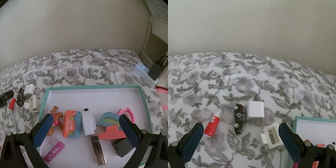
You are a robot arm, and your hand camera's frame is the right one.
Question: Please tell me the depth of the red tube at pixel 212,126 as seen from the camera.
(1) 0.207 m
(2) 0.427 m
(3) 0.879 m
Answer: (1) 0.207 m

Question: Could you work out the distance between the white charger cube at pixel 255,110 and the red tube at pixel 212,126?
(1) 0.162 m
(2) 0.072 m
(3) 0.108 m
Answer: (3) 0.108 m

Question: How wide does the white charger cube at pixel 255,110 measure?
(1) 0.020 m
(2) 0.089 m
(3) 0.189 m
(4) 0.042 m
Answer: (4) 0.042 m

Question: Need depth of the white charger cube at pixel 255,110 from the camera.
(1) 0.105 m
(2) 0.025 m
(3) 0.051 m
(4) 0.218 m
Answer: (4) 0.218 m

